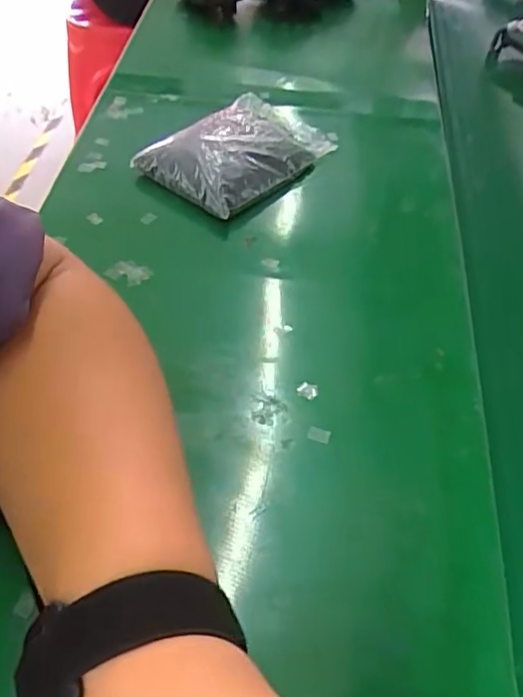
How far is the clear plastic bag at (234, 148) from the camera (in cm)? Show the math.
Opposite edges: (130, 165), (336, 139)
Physical span ≈ 18.2 cm
Apparent span = √((336 − 130)² + (165 − 139)²) = 208 px
Focal length ≈ 590 px
Distance from the camera = focal length × physical span / apparent span = 590 × 18.2 / 208 = 51.6 cm
